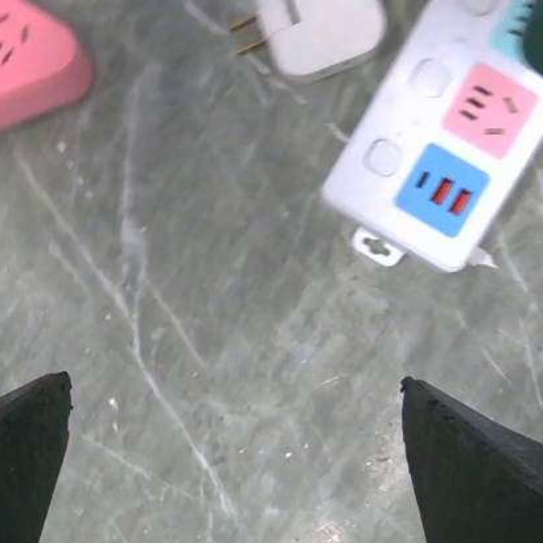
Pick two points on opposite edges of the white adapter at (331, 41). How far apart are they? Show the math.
Physical span ≈ 6.1 cm
Endpoints: (259, 41), (381, 41)
Apparent span = 381 - 259 = 122 px
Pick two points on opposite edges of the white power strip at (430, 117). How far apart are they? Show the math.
Physical span ≈ 7.7 cm
Endpoints: (380, 88), (522, 171)
Apparent span = sqrt((522 - 380)^2 + (171 - 88)^2) = 164 px
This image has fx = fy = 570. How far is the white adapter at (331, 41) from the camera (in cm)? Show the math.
Depth = focal length * physical span / apparent span = 570 * 6.1 / 122 = 28.5 cm
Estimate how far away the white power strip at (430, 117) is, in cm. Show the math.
Depth = focal length * physical span / apparent span = 570 * 7.7 / 164 = 26.8 cm
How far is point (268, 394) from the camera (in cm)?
31.6
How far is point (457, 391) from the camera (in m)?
0.308
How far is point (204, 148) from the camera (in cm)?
30.5
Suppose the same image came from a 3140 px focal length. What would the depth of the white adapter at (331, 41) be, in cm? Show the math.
Depth = focal length * physical span / apparent span = 3140 * 6.1 / 122 = 157.0 cm
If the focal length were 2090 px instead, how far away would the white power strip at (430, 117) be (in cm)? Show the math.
Depth = focal length * physical span / apparent span = 2090 * 7.7 / 164 = 98.1 cm
